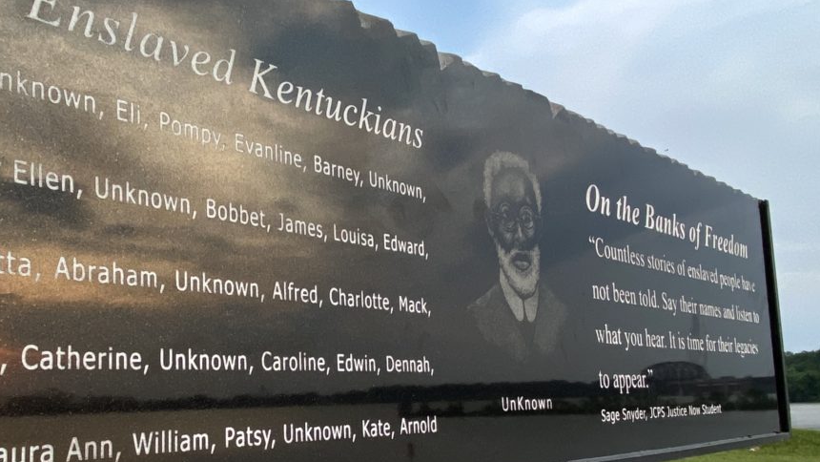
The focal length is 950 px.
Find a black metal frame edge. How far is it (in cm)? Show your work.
Pixel: (774, 316)
Opposite edges: (763, 200), (785, 434)
Span in pixels = sqrt((785 - 763)^2 + (434 - 200)^2) = 235 px
Actual span: about 48.0 cm
Distance from the camera = focal length * actual span / span in pixels = 950 * 48.0 / 235 = 194.0 cm
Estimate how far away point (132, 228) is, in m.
0.864
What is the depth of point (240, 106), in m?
0.967
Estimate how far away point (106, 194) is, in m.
0.852
